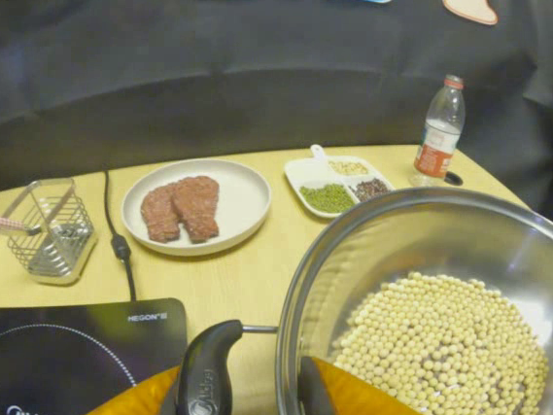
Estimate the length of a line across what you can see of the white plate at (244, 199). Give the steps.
Actual size ≈ 22.2 cm
Edges: (121, 212), (270, 202)
Size in the image = √((270 − 121)² + (212 − 202)²) = 149 px
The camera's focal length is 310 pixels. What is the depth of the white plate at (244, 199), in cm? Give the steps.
Distance = focal length × actual size / size in the image = 310 × 22.2 / 149 = 46.2 cm
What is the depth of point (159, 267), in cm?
37.3
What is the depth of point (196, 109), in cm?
51.0
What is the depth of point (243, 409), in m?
0.226
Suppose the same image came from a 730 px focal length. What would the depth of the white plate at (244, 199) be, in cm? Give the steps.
Distance = focal length × actual size / size in the image = 730 × 22.2 / 149 = 108.8 cm
